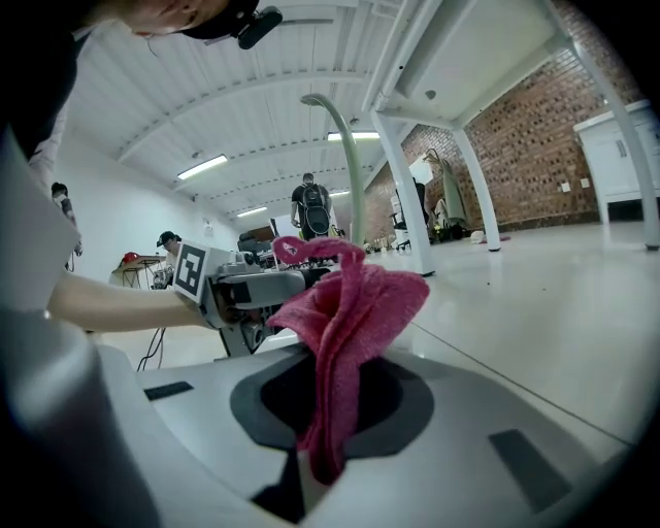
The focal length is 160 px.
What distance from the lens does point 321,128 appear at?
2736mm

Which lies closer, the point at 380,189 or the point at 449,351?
the point at 449,351

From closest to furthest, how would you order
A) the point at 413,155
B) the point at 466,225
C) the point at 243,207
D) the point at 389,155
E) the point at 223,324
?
the point at 223,324 < the point at 389,155 < the point at 466,225 < the point at 413,155 < the point at 243,207

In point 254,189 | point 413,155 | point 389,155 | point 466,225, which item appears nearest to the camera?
point 389,155

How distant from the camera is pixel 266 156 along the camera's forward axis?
3001mm

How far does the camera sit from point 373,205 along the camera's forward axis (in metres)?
5.417

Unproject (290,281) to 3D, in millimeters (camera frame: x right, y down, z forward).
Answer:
(-45, 17, 153)

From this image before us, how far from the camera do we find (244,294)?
0.464 ft

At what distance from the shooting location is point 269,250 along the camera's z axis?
18.048 ft

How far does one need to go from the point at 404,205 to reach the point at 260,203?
6502 millimetres

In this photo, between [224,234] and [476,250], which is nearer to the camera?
[476,250]

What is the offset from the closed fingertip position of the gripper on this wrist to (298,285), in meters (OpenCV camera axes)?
(-0.030, -0.032, 0.049)

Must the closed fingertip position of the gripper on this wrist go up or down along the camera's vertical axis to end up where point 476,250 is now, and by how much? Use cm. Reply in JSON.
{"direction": "up", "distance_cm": 14.1}

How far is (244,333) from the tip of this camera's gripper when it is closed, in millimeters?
116

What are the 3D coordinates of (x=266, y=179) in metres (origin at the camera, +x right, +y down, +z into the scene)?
(-2.110, -2.627, 4.251)

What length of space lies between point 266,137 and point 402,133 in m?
3.059

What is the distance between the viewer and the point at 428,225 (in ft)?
7.702

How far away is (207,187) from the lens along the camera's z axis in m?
3.489

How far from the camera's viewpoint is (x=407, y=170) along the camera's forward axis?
483 mm

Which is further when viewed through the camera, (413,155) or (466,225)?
(413,155)

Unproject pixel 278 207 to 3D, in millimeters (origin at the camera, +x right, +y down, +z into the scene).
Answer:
(-2346, -2394, 6136)

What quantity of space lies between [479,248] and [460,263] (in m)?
0.495

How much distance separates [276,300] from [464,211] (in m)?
2.673

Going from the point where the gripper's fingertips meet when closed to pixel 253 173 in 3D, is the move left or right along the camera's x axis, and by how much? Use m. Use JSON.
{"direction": "left", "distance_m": 2.293}

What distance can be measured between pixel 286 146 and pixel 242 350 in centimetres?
417.8

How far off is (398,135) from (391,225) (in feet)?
8.228

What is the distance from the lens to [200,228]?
3706 mm
